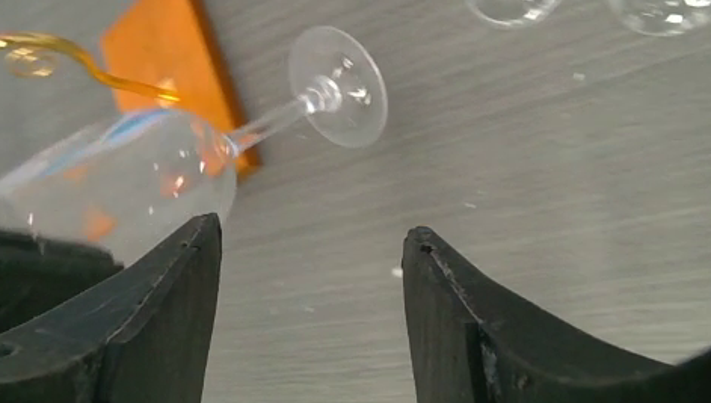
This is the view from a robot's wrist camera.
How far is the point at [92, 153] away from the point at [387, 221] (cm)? About 24.9 centimetres.
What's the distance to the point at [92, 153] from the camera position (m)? I'd estimate 0.245 metres.
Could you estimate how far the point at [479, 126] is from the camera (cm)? The point at [479, 126] sits about 42.6 centimetres away.
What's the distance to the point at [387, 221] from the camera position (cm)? Roughly 46.0 centimetres from the viewpoint.
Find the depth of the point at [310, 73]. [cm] I'd estimate 36.1 centimetres.
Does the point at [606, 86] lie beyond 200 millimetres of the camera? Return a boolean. true
